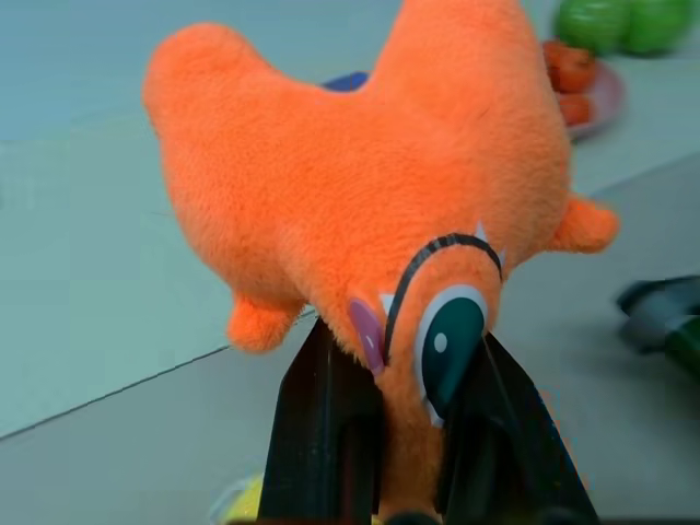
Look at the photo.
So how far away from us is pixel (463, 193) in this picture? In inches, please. Around 2.9 inches
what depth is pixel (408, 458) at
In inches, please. Around 2.7 inches
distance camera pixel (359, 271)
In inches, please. Around 2.6 inches
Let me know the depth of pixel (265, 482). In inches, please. Around 2.2 inches
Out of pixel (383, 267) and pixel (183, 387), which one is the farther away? Pixel (183, 387)
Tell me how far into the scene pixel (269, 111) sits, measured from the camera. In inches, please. Around 3.3 inches
